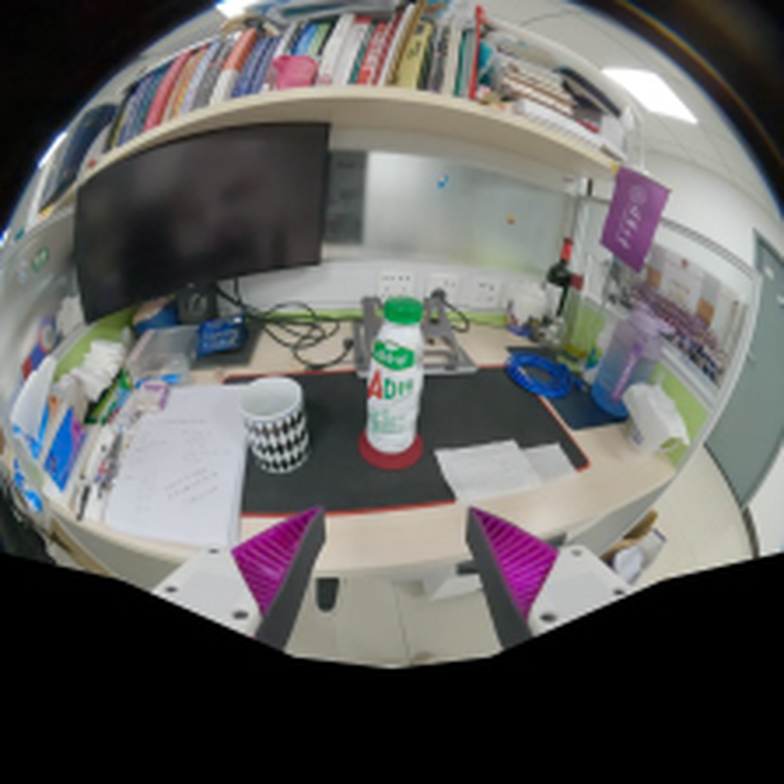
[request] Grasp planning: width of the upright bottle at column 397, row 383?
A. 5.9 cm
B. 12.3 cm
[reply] A. 5.9 cm
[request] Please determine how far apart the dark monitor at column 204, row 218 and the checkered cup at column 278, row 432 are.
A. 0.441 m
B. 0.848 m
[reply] A. 0.441 m
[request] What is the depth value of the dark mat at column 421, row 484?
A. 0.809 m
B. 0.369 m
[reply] B. 0.369 m
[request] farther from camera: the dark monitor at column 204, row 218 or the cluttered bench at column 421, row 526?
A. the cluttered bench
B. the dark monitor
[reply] B. the dark monitor
